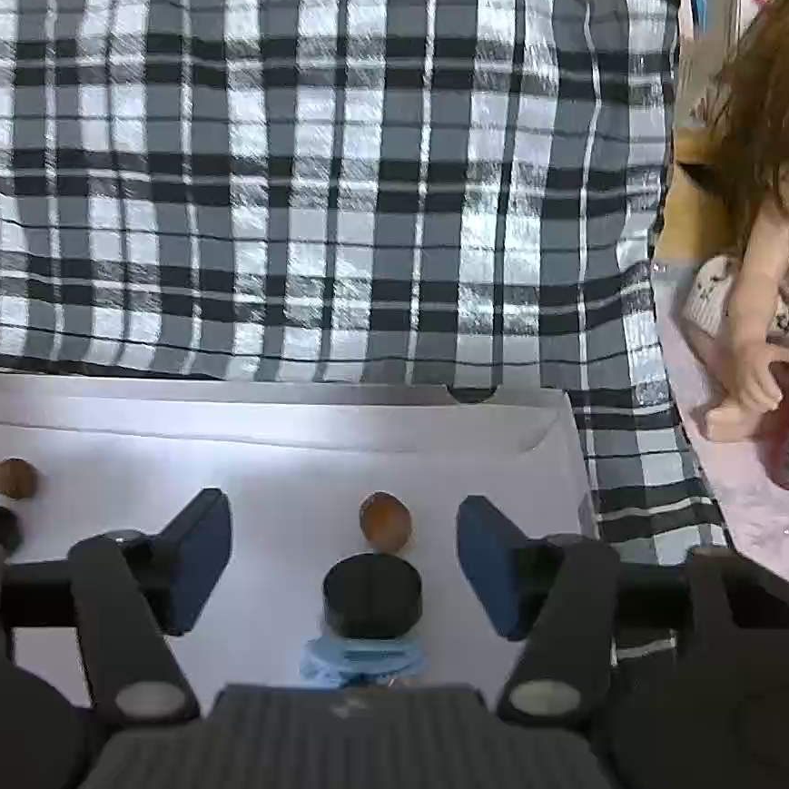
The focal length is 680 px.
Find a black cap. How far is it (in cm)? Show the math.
Pixel: (370, 594)
Opposite edges: (323, 596), (421, 596)
Size in pixels = 421 - 323 = 98 px
Physical size ≈ 3.3 cm
Depth = focal length × physical size / size in pixels = 680 × 3.3 / 98 = 22.9 cm
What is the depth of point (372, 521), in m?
0.239
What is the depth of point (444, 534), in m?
0.244
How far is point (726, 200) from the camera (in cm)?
32.5
